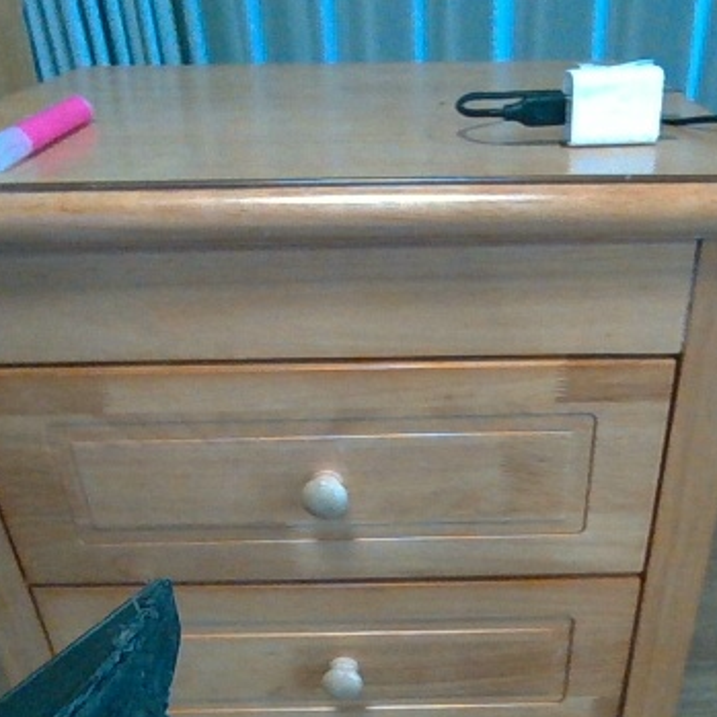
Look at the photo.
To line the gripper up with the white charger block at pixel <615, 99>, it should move 8 cm to the right and 0 cm up.
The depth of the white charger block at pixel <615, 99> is 41 cm.
